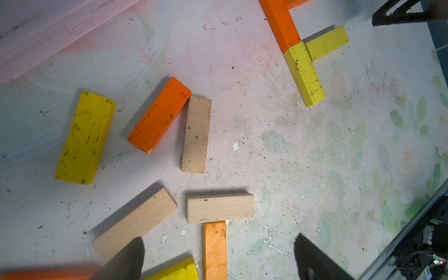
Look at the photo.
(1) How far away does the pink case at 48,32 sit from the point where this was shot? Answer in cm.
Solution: 14.8cm or so.
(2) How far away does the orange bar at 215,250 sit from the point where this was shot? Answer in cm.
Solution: 20.0cm or so.
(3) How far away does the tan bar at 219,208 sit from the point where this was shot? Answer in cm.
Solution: 20.1cm or so.
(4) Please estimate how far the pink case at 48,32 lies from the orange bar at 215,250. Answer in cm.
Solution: Close to 27.7cm.
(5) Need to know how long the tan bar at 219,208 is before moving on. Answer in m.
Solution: I make the tan bar at 219,208 about 0.089m.
